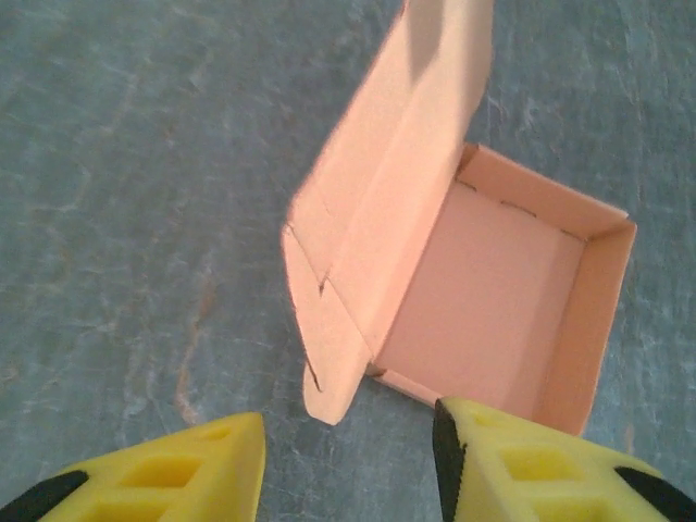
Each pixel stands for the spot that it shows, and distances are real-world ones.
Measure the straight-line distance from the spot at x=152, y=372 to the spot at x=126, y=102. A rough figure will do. 180 millimetres
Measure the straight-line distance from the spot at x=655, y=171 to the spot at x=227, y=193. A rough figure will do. 313 millimetres
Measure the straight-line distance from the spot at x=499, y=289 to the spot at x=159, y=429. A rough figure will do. 217 millimetres
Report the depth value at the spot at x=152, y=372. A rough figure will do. 237 millimetres
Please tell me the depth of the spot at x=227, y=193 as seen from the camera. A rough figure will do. 275 millimetres
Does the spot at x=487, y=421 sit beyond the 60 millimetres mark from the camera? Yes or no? Yes
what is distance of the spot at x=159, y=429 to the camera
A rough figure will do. 229 millimetres
